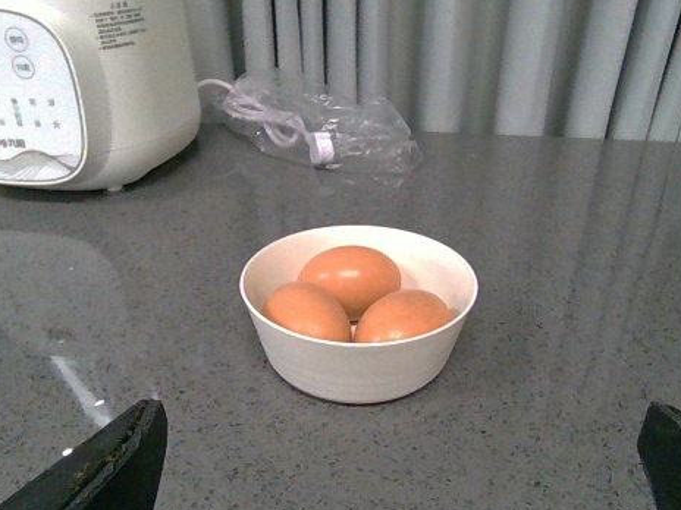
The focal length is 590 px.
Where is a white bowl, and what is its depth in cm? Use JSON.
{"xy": [347, 372], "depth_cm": 26.1}
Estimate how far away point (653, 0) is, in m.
0.607
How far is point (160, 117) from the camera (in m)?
0.512
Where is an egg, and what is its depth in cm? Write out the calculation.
Pixel: (405, 314)
Opposite edges: (357, 326), (445, 304)
Size in the image = √((445 − 357)² + (326 − 304)²) = 91 px
Physical size ≈ 4.4 cm
Depth = focal length × physical size ÷ size in the image = 590 × 4.4 ÷ 91 = 28.5 cm
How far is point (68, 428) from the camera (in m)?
0.269
